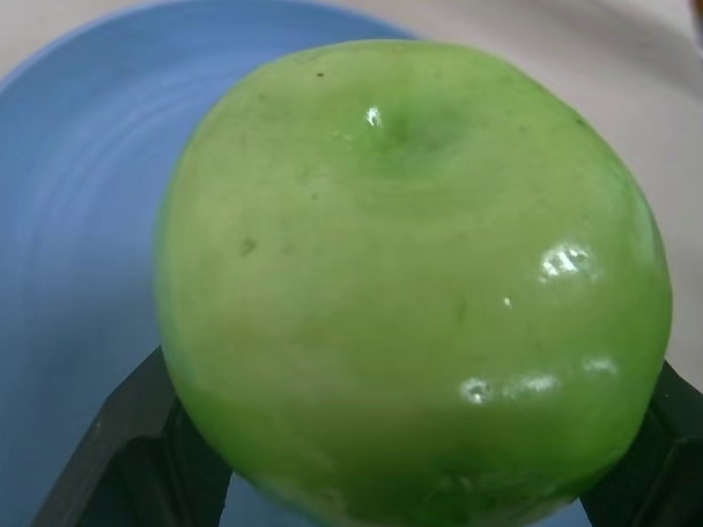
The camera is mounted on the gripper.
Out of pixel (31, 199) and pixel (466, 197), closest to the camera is pixel (466, 197).
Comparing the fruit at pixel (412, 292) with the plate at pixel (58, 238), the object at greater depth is the plate.
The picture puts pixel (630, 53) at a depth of 11.8 inches.
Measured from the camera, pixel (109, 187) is 5.1 inches away.
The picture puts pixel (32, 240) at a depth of 4.5 inches.
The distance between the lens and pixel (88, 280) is 4.6 inches.
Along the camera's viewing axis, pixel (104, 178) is 5.1 inches out.
